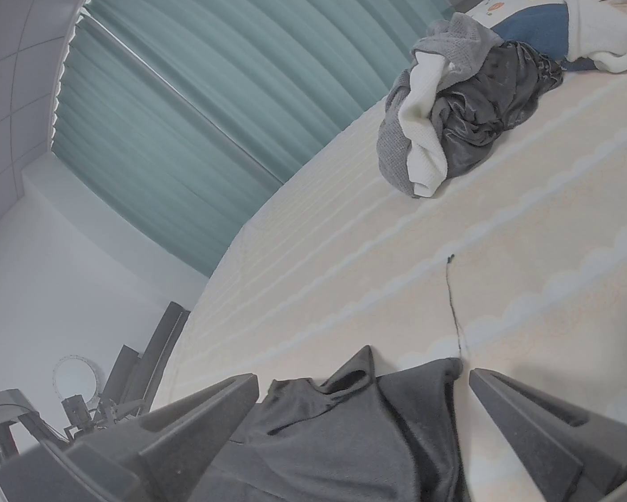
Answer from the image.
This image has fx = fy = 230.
Q: How far is the surface at (325, 63) to the surface at (434, 223)? Give it in cm.
A: 144.9
Q: How far does the surface at (277, 328) lie from the point of view of this shot? Give it in cm.
A: 32.4
Q: If I'm looking through this camera, how far away is the surface at (434, 223)? Give it in cm.
A: 20.3
